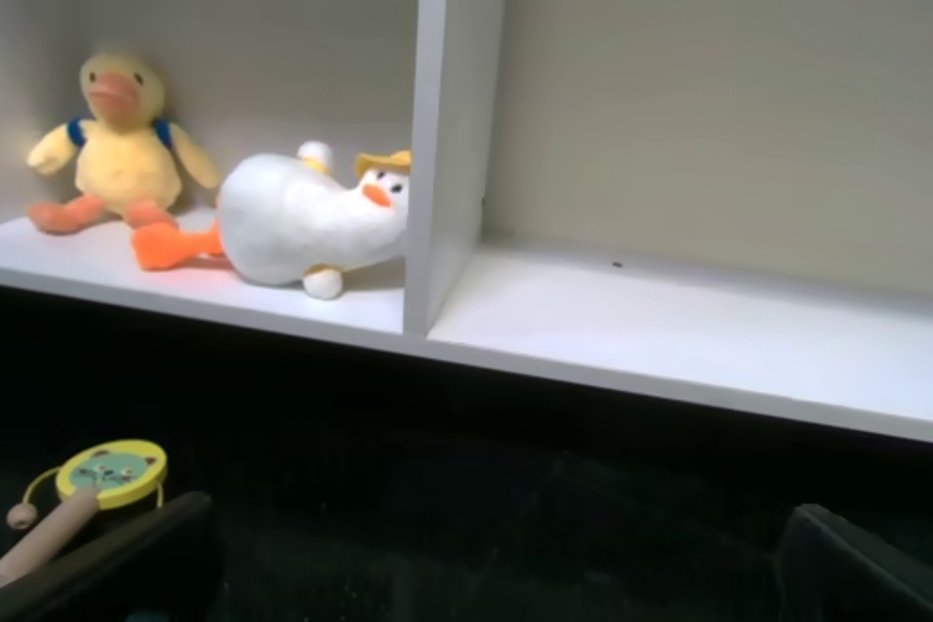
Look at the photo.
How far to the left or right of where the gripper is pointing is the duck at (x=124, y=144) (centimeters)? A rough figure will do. Something like 27 centimeters left.
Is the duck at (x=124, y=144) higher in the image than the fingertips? Yes.
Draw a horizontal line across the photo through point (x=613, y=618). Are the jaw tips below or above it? In the photo, the jaw tips are above point (x=613, y=618).
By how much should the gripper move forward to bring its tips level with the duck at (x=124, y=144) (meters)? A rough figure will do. The duck at (x=124, y=144) is 0.33 meters ahead.
